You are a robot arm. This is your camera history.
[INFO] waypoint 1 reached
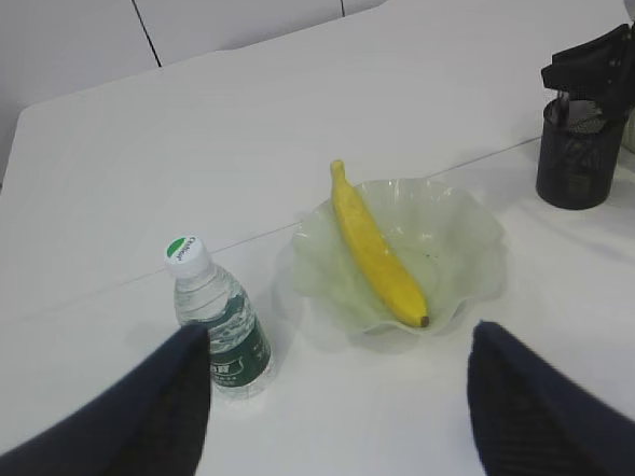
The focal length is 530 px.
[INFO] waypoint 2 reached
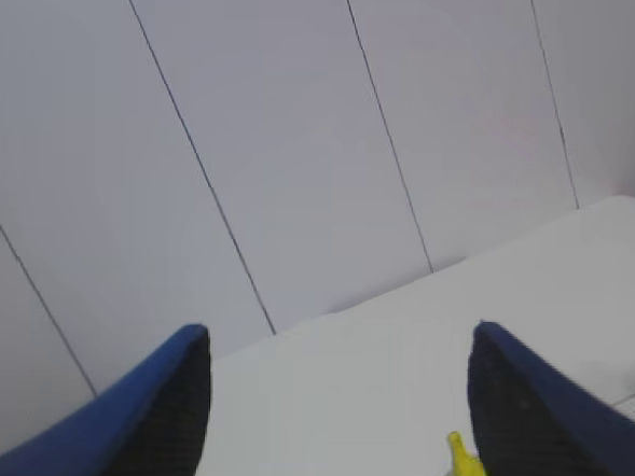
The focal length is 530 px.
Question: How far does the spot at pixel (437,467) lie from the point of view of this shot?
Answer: 27.3 in.

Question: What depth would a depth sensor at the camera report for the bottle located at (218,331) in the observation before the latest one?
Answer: 16.9 in.

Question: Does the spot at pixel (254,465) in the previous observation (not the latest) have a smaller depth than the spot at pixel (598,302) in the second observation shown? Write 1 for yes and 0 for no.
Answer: 1

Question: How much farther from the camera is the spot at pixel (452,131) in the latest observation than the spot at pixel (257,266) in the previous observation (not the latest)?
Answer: 20.6 in.

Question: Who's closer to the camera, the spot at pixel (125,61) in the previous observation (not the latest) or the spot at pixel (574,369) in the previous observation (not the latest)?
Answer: The spot at pixel (574,369) in the previous observation (not the latest).

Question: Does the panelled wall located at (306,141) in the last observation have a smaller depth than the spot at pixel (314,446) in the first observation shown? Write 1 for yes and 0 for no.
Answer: 0

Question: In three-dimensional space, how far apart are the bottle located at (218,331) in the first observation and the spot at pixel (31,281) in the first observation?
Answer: 14.4 in.

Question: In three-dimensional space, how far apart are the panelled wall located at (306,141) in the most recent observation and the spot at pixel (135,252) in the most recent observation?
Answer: 16.3 in.

